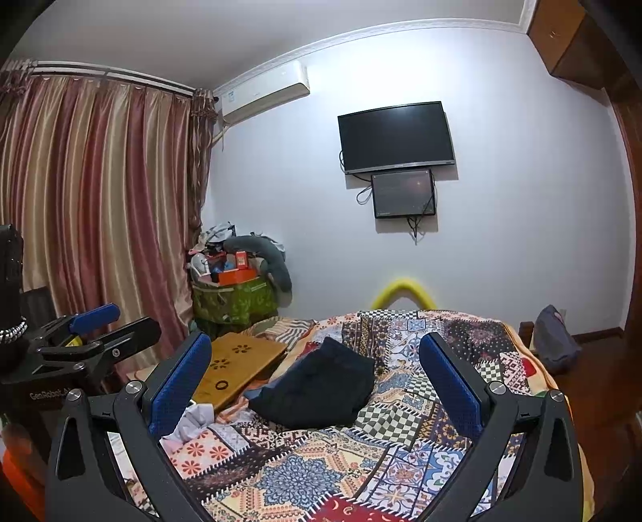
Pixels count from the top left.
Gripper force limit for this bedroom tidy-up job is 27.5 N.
### What distance is there between the wooden lap tray seen at 236,367 and the cluttered green bin seen at 235,300?
around 0.89 metres

### Checking: how far is point 301,276 from my camera right now?
around 1.93 metres

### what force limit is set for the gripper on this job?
The gripper force limit is 27.5 N.

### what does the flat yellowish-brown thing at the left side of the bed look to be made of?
It looks like it's made of wood.

### Is it the wooden lap tray seen at 236,367 or the cluttered green bin seen at 235,300 that's closer to the camera?
the wooden lap tray

### Are the camera and the TV seen at 395,139 separated by more than 2 metres? True or false?
false

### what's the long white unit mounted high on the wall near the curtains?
air conditioner

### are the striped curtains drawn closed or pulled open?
drawn closed

